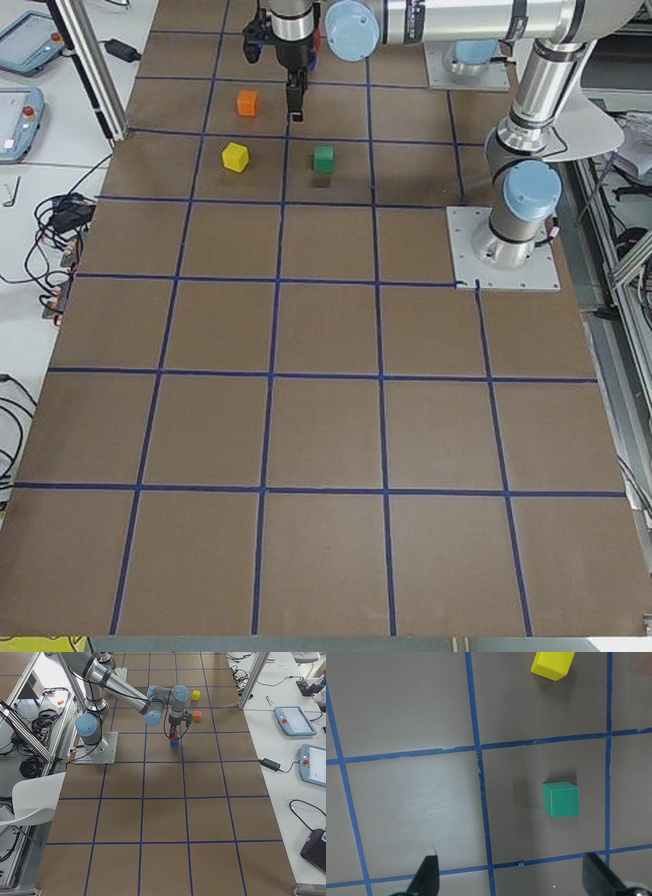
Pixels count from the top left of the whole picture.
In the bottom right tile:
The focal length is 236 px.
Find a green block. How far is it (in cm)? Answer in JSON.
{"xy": [560, 799], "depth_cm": 39.9}
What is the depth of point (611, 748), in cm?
44.0
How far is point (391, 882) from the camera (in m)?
0.46
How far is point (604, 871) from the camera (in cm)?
12.0
